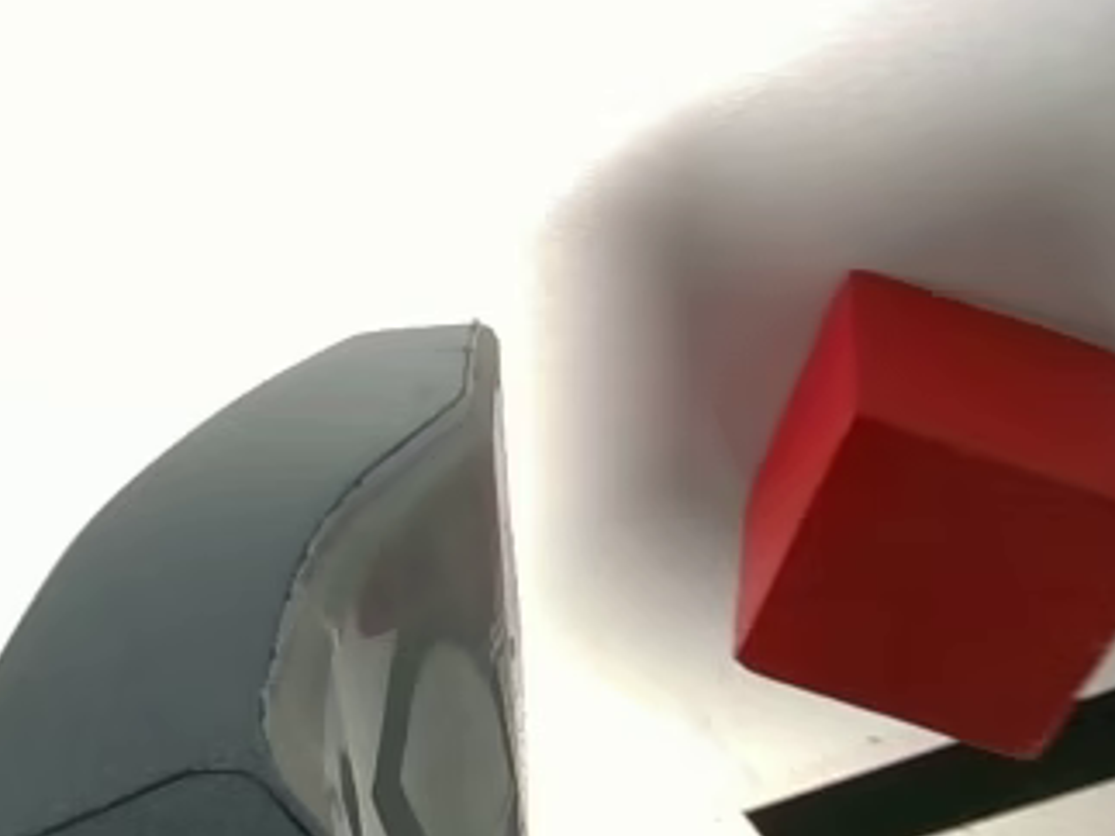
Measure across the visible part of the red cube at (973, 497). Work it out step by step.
True size ≈ 5.4 cm
Endpoints: (900, 717), (1030, 327)
Size in pixels = √((1030 − 900)² + (717 − 327)²) = 411 px
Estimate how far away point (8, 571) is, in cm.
24.6
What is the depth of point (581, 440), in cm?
20.5
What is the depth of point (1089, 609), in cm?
15.6
